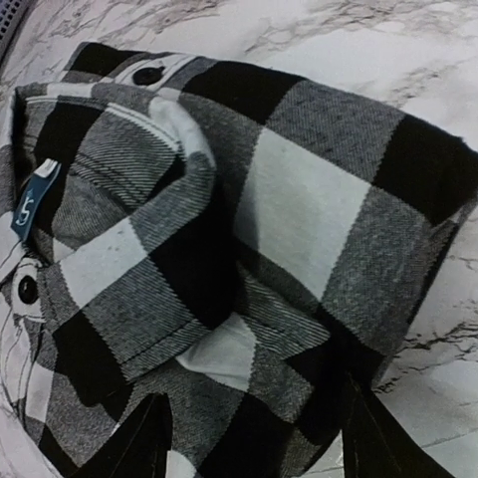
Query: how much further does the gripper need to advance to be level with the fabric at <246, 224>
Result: 0.039m
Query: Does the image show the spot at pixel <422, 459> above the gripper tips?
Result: no
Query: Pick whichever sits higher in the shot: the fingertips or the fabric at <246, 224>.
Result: the fabric at <246, 224>
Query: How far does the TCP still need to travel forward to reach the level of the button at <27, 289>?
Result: 0.044m
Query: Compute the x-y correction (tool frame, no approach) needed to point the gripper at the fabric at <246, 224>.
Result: 0.000m left, then 0.043m up
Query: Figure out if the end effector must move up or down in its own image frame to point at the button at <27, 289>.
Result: up
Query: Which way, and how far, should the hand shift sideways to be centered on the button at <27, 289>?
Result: 0.095m left
